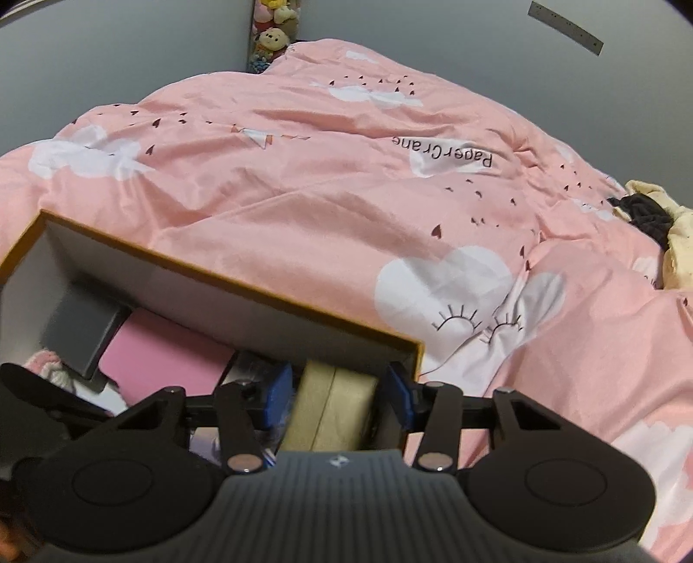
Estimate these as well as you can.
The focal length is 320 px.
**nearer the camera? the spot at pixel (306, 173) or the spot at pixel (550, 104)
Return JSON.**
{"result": "spot at pixel (306, 173)"}

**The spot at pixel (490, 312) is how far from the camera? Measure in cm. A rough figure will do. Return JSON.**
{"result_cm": 29}

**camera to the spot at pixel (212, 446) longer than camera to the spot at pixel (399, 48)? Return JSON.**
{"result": false}

